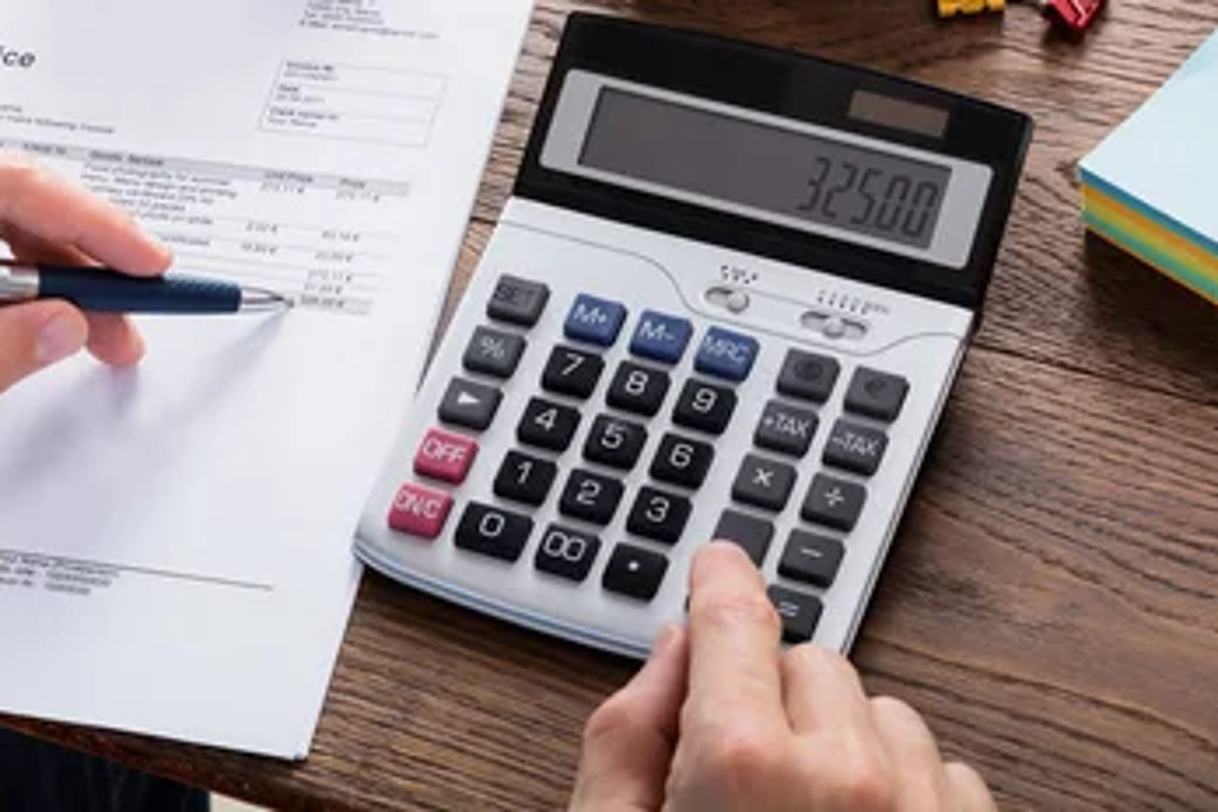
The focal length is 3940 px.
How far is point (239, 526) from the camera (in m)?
1.127
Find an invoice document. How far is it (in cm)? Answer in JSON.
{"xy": [218, 421], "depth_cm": 115.3}
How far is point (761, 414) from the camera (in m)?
1.113
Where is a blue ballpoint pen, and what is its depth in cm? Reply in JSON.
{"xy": [43, 285], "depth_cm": 116.2}
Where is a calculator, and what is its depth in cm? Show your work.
Location: (701, 337)
Edges: (470, 603), (918, 85)
Span in pixels = sqrt((918 - 470)^2 + (603 - 85)^2) = 685 px
Physical span: about 19.7 cm
Distance = focal length * physical span / span in pixels = 3940 * 19.7 / 685 = 113.3 cm
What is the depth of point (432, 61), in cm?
123.5
